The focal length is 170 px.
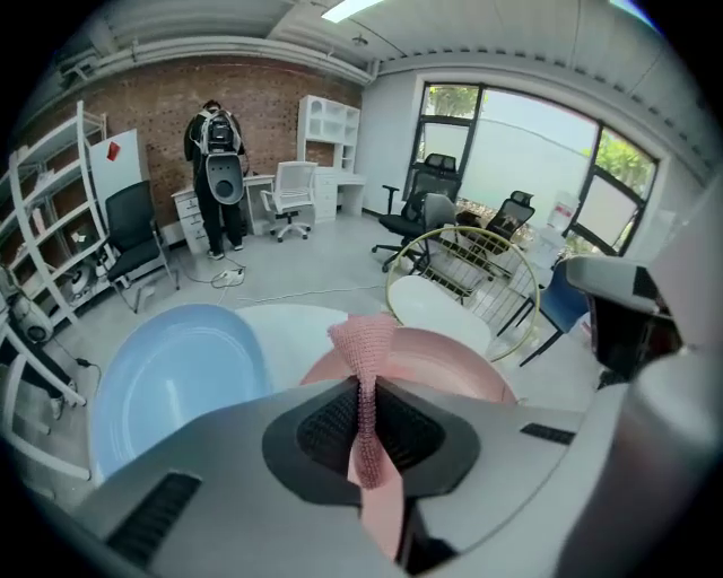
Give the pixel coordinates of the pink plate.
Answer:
(459,362)

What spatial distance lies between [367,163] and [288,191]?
6.134ft

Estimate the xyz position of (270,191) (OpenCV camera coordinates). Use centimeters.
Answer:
(-118.2, -127.5, 181.2)

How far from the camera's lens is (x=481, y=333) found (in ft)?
1.701

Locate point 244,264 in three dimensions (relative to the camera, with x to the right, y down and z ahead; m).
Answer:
(-1.135, -0.261, 1.416)

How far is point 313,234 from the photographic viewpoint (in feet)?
6.824

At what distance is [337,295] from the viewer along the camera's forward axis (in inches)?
50.66

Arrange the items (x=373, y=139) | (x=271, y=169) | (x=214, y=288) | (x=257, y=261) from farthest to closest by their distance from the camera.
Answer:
(x=373, y=139)
(x=271, y=169)
(x=257, y=261)
(x=214, y=288)

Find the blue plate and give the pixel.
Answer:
(170, 374)

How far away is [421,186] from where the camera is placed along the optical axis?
5.292 feet

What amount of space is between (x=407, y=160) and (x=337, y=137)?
1174 millimetres

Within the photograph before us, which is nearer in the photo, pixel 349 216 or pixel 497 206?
pixel 497 206

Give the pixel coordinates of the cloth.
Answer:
[364, 336]

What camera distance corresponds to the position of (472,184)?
6.417 feet

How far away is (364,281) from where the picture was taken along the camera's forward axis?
1.461 m

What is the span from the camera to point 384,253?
1.910 meters

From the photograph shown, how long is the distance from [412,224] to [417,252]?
1.087ft

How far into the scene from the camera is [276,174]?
81.73 inches

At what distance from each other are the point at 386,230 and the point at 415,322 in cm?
221.7

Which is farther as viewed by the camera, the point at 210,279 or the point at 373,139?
the point at 373,139
